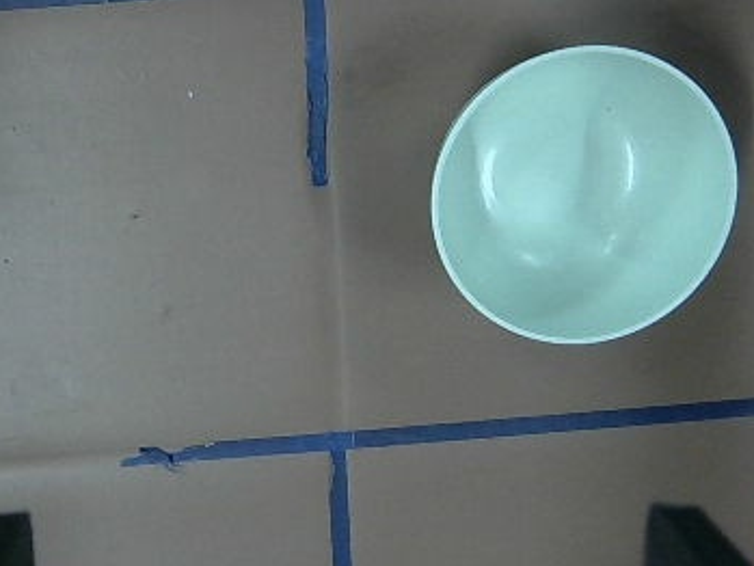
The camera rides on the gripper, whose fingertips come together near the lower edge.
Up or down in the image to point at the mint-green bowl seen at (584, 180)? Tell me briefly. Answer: Up, toward the mint-green bowl seen at (584, 180).
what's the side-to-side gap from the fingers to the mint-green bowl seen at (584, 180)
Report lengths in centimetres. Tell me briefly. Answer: Just about 14.6 cm right.
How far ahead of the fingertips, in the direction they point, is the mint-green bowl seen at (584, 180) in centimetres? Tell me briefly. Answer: Approx. 33.3 cm.
